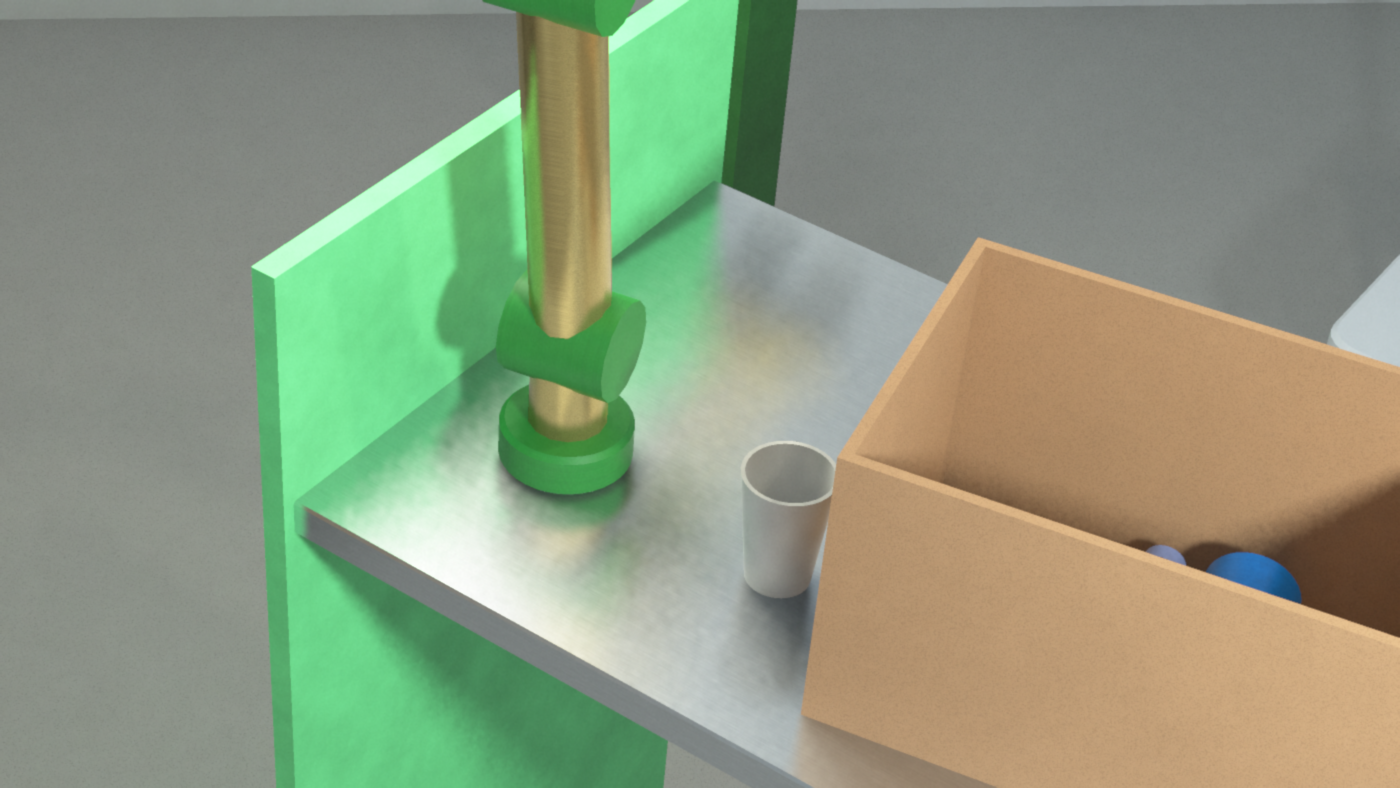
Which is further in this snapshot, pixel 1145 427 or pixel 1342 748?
pixel 1145 427

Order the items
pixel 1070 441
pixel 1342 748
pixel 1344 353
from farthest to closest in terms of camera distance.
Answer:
pixel 1070 441
pixel 1344 353
pixel 1342 748

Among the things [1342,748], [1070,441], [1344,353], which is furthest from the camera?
[1070,441]

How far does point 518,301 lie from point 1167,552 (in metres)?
0.478

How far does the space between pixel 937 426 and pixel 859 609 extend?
20.6cm

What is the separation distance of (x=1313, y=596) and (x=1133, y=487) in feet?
0.471

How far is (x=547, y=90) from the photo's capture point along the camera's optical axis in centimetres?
155.4

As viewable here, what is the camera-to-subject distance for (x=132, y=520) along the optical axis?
308.7 cm

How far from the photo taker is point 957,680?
155.3 centimetres

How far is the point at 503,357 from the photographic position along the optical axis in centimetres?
173.6

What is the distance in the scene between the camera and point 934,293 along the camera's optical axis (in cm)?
200.1

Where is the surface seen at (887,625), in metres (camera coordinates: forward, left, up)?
(1.551, -0.116, -0.144)

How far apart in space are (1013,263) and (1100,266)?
6.662 feet

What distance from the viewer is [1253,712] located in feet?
4.819

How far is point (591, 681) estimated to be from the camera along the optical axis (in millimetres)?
1656

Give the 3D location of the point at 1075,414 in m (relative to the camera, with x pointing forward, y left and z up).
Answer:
(1.720, -0.258, -0.014)

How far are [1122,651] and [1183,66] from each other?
2787mm

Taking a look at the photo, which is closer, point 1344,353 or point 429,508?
point 1344,353

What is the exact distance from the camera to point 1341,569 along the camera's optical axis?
1.701m

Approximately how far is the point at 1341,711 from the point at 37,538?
1.993m

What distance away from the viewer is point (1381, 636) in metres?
1.404

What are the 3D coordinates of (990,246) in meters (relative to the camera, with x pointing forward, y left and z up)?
(1.673, -0.194, 0.099)
